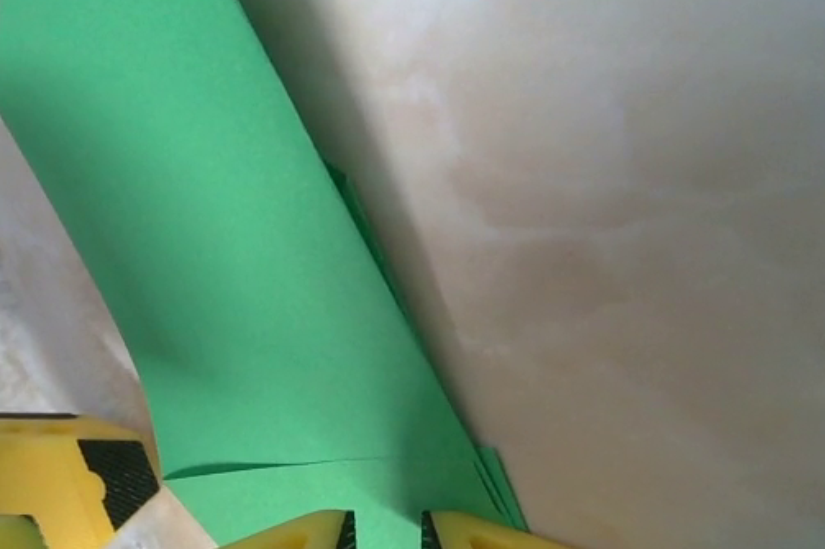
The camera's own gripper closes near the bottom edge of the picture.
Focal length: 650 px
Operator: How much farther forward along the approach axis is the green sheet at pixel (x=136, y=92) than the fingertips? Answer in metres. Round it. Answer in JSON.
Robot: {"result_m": 0.05}
